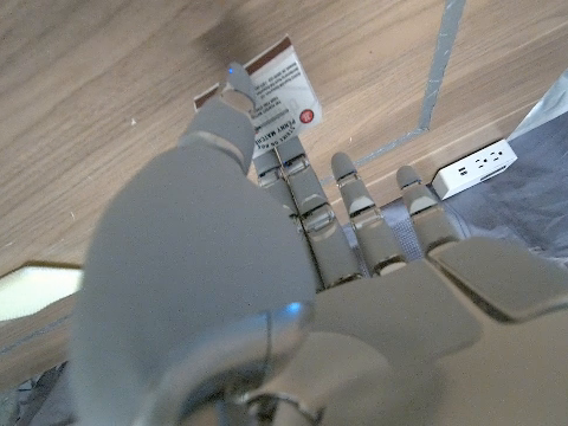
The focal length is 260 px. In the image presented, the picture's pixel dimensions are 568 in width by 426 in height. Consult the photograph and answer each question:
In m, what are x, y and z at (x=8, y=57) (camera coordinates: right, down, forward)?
(-0.132, -0.069, 0.146)

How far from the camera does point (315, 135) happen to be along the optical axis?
27.8cm

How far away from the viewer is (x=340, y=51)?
197mm

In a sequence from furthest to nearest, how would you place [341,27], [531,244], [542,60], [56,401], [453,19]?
[56,401] > [531,244] > [542,60] > [453,19] > [341,27]

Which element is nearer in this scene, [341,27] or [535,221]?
[341,27]

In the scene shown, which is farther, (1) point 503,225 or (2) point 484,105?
(1) point 503,225

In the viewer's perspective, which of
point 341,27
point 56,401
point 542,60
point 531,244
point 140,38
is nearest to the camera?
point 140,38

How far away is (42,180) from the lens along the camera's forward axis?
21.9 centimetres

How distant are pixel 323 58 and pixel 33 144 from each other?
203 mm

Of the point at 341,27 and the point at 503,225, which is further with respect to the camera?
the point at 503,225

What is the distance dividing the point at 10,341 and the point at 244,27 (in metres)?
0.629

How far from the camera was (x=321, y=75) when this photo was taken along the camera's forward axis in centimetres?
21.2

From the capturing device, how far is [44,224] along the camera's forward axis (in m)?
0.264

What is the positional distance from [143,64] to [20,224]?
0.189 metres

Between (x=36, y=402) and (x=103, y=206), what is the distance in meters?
0.898

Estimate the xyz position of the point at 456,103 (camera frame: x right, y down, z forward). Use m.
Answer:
(0.221, -0.129, 0.316)

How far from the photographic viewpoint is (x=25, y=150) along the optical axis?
19.4 cm

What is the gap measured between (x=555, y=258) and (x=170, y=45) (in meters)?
0.640

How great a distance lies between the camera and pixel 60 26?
0.463 ft

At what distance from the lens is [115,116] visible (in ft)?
0.628

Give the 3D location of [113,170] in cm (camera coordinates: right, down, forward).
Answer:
(-13.8, -3.1, 23.4)

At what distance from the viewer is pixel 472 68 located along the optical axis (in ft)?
0.870

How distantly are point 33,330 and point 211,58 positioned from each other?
22.41 inches
